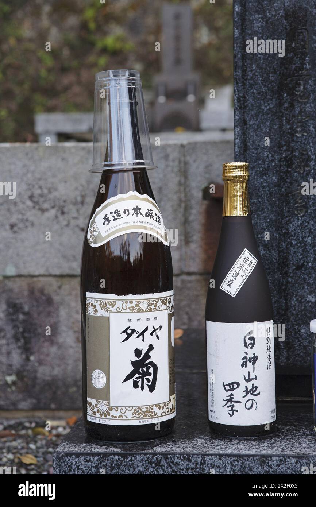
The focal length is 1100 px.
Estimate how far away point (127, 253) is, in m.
1.157
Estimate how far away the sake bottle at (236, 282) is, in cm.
114.2
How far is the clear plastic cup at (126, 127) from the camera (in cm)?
117.6
